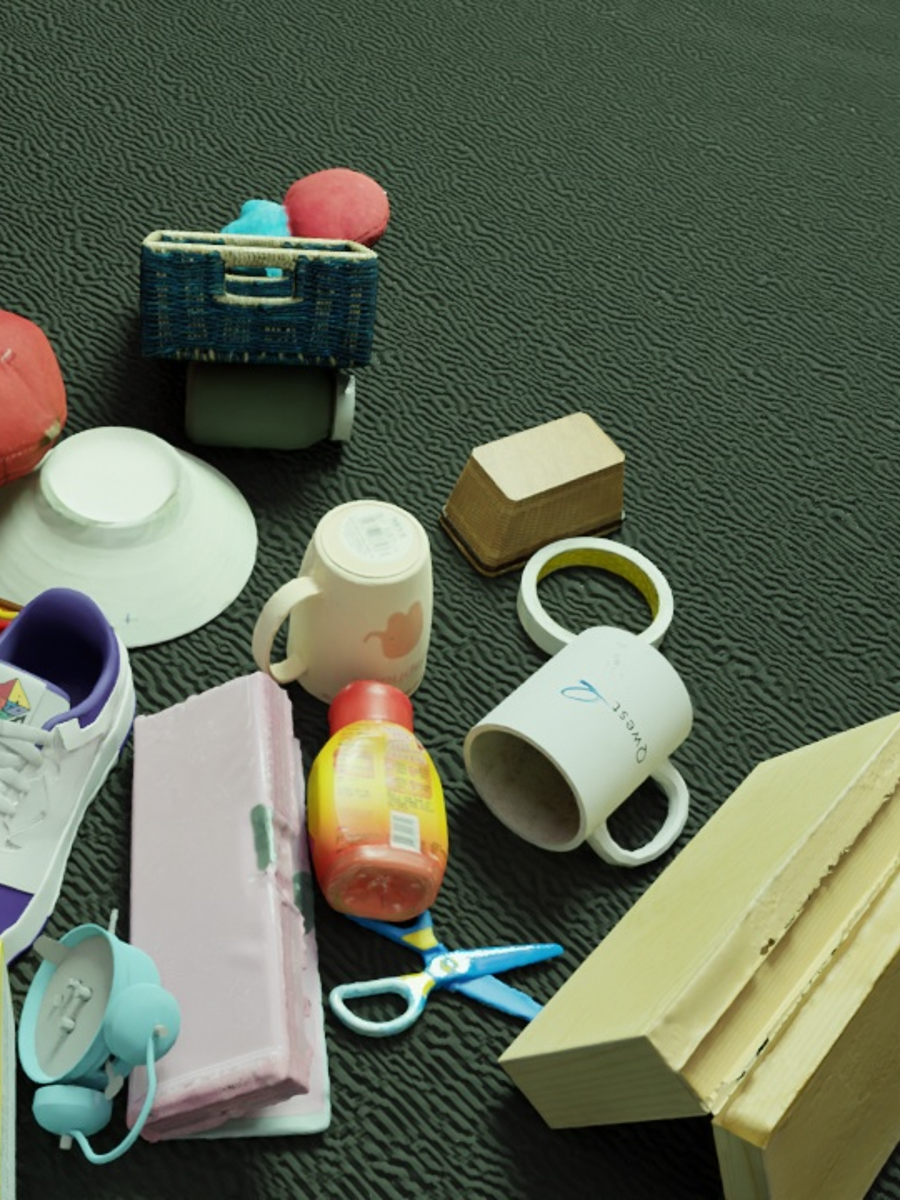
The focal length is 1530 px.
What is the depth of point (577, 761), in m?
0.795
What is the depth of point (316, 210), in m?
1.104
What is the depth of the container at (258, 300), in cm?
99.8
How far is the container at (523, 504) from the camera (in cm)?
97.3
